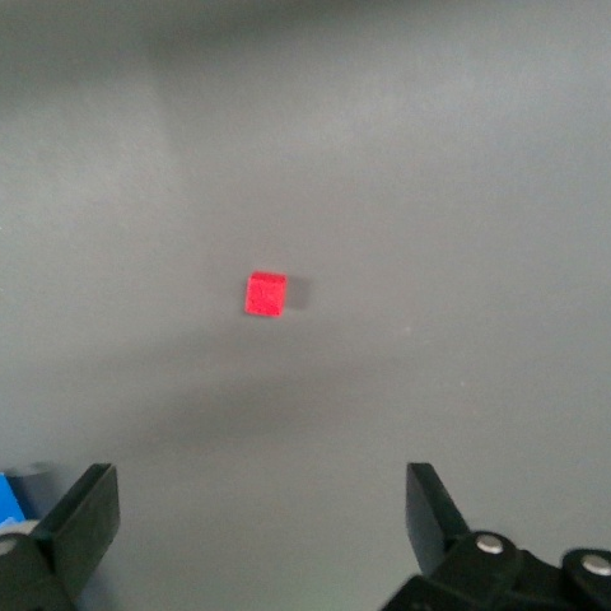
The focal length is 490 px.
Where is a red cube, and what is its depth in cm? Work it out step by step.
Pixel: (265, 287)
Endpoints: (263, 314), (268, 272)
Size in the image = √((268 - 263)² + (314 - 272)²) = 42 px
True size ≈ 4.3 cm
Depth = focal length · true size / size in the image = 490 · 4.3 / 42 = 50.2 cm
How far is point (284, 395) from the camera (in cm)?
55.2
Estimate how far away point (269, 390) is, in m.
0.552
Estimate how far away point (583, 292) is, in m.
0.499
